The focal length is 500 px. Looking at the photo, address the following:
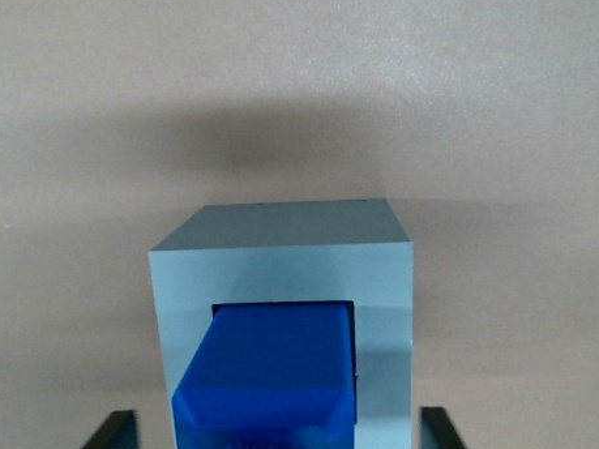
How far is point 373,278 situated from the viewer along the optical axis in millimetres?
174

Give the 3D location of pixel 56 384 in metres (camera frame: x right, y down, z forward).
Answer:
(-0.135, 0.089, 0.280)

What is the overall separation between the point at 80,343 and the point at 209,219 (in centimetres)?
11.6

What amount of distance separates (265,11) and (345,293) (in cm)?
13.5

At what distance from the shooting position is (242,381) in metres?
0.13

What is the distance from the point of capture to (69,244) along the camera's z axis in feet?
0.85

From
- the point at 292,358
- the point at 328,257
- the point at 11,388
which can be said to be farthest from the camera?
the point at 11,388

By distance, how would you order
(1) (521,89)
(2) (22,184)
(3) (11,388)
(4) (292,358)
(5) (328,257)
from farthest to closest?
(3) (11,388)
(2) (22,184)
(1) (521,89)
(5) (328,257)
(4) (292,358)

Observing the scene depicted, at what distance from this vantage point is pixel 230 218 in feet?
0.73

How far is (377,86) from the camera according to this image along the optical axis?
234 millimetres

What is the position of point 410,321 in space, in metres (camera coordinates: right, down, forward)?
(0.040, 0.035, 0.178)

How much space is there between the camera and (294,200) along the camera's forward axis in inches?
9.79

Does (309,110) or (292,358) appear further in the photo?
(309,110)

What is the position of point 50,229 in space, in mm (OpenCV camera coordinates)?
(-127, 2, 259)

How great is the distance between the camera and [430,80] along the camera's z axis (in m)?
0.23

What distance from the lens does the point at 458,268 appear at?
252mm

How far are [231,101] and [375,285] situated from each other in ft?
0.38

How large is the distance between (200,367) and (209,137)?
13.3 cm

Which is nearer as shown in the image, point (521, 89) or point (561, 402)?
point (521, 89)

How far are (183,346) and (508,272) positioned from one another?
0.537 feet

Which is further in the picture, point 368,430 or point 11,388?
point 11,388

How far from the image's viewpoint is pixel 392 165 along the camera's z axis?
24.2 cm

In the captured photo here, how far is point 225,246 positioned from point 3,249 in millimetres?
152
